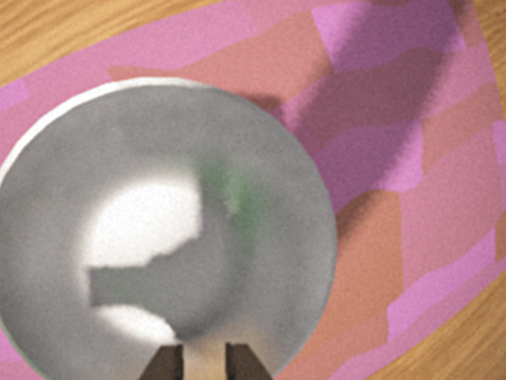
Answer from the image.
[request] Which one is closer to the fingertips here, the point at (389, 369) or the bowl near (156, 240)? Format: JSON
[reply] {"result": "bowl near (156, 240)"}
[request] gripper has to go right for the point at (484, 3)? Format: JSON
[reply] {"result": true}
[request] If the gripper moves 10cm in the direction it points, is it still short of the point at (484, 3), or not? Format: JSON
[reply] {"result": true}
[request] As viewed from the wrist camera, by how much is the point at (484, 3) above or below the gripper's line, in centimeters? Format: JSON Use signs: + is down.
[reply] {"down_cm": -21.8}
